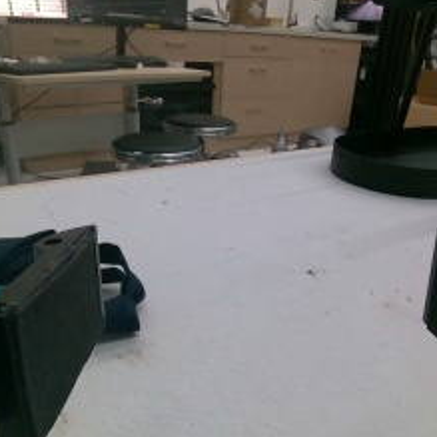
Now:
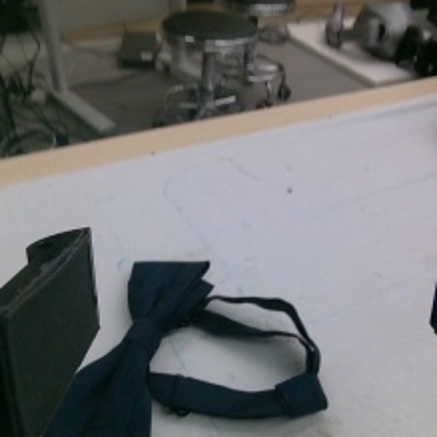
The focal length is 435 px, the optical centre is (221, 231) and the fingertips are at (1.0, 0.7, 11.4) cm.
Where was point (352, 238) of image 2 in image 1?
[213, 228]
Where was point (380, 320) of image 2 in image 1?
[221, 276]
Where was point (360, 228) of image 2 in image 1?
[224, 222]
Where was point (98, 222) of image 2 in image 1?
out of view
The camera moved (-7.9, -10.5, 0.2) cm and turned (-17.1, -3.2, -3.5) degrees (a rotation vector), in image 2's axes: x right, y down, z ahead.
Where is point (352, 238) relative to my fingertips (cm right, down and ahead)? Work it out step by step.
Same point in image 1: (213, 228)
Lens distortion: small
Corrected for the turn = (213, 228) rotated by (17.1, 3.2, 3.5) degrees = (242, 94)
Parallax in y = 94 − 238 = -144 px
Pixels from centre = 94 − 231 = -137 px
Depth = (focal length × move down − pixels from centre × move ahead) / parallax = (435 × (-10.5) − (-137) × 0.2) / (-144) = (-4567.5 − (-27.4)) / (-144) = -4540.1 / (-144) = 31.5 cm
Right of the camera = (x − centre x) × depth / focal length = (352 − 221) × 31.5 / 435 = 9.5 cm
Down from the camera = (y − centre y) × depth / focal length = (238 − 231) × 31.5 / 435 = 0.5 cm
From the fingertips = (right, down, depth) − fingertips = (9.5, 0.5, 31.5) − (1.0, 0.7, 11.4) = (8.5, -0.2, 20.1) cm
Between the fingers? no
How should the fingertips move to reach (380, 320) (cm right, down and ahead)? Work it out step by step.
Same point in image 1: (221, 276)
Lens distortion: small
Corrected for the turn = (221, 276) rotated by (17.1, 3.2, 3.5) degrees = (247, 146)
Parallax in y = 146 − 320 = -174 px
Pixels from centre = 146 − 231 = -85 px
Depth = (focal length × move down − pixels from centre × move ahead) / parallax = (435 × (-10.5) − (-85) × 0.2) / (-174) = (-4567.5 − (-17)) / (-174) = -4550.5 / (-174) = 26.2 cm
Right of the camera = (x − centre x) × depth / focal length = (380 − 221) × 26.2 / 435 = 9.6 cm
Down from the camera = (y − centre y) × depth / focal length = (320 − 231) × 26.2 / 435 = 5.4 cm
From the fingertips = (right, down, depth) − fingertips = (9.6, 5.4, 26.2) − (1.0, 0.7, 11.4) = (8.6, 4.7, 14.8) cm
Between the fingers? no
